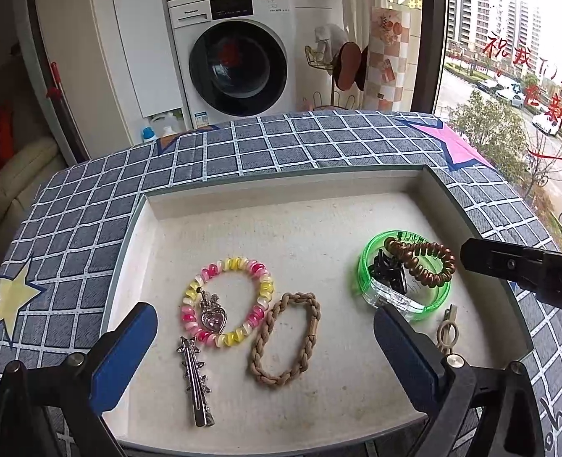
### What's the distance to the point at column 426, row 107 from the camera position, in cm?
about 96.9 cm

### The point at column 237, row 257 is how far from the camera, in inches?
about 7.7 in

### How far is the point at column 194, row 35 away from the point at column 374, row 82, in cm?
about 83.7 cm

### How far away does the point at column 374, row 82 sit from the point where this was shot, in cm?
about 87.3 cm

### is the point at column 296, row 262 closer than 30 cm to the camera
yes

